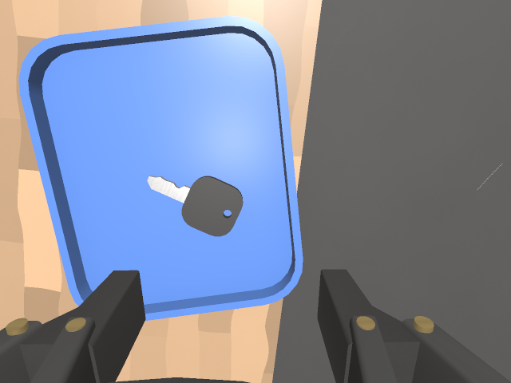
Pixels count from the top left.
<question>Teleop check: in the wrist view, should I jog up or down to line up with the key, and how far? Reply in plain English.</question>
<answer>The key is 0.9 inches up.</answer>
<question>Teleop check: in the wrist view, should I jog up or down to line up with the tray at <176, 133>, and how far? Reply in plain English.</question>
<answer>The tray is 2.1 inches up.</answer>
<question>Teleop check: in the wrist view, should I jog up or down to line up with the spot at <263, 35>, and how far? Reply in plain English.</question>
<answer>The spot at <263, 35> is 3.6 inches up.</answer>
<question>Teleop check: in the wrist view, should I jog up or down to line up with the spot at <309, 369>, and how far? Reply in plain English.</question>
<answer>The spot at <309, 369> is 3.0 inches down.</answer>
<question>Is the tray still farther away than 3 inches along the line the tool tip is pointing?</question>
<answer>No</answer>
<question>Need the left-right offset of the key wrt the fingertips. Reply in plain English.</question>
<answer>Around 0.6 inches left.</answer>
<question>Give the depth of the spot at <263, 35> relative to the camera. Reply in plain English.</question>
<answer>Close to 4.9 inches.</answer>
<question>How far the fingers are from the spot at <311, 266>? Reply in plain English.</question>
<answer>Something like 2.3 inches.</answer>
